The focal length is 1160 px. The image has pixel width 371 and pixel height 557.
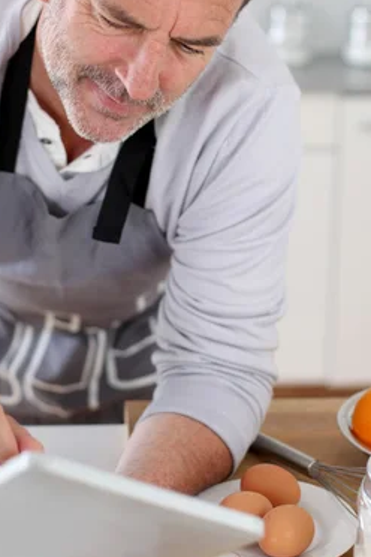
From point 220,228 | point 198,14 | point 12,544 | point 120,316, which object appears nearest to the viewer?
point 12,544

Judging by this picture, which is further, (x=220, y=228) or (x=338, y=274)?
(x=338, y=274)

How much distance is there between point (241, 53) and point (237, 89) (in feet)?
0.23

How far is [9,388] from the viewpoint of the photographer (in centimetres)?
180

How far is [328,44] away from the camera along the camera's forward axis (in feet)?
12.1

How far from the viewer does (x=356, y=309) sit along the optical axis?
3306 mm

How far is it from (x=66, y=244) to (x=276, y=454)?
0.42 meters

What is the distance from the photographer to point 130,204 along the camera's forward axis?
146cm

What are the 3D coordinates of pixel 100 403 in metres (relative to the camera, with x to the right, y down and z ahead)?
(-0.13, 0.19, 1.81)

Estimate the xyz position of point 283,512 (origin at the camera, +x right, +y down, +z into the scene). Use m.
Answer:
(0.09, 0.21, 1.06)

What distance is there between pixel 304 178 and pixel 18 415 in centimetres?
155

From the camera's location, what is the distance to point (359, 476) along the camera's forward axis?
1200 millimetres

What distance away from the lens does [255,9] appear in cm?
363

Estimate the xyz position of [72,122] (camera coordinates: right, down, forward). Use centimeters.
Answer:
(-13, -17, 129)

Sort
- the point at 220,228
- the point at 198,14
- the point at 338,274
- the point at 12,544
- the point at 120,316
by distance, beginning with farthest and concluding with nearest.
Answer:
the point at 338,274 > the point at 120,316 > the point at 220,228 > the point at 198,14 > the point at 12,544

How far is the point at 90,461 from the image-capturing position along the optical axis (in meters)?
1.32

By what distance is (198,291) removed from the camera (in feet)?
4.57

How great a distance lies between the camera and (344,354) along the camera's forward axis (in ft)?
11.0

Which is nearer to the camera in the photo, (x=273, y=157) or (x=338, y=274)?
(x=273, y=157)

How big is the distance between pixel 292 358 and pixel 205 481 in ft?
7.10

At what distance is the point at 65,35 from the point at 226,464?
1.60 ft

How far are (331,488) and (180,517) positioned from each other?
1.35 feet
